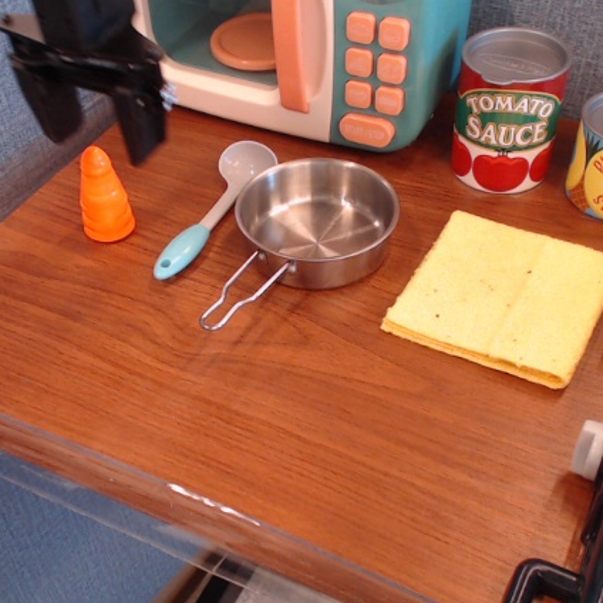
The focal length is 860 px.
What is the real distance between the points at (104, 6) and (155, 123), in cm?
6.5
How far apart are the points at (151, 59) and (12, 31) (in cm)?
8.7
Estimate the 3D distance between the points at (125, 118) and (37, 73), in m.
0.060
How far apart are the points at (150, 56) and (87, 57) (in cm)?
3.4
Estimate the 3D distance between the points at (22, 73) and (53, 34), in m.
0.039
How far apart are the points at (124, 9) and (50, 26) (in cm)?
4.0
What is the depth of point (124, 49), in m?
0.430
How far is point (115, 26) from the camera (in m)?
0.444
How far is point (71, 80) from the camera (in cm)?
46.0
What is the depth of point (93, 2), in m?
0.424
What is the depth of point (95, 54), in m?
0.429
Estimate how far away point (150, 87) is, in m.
0.438
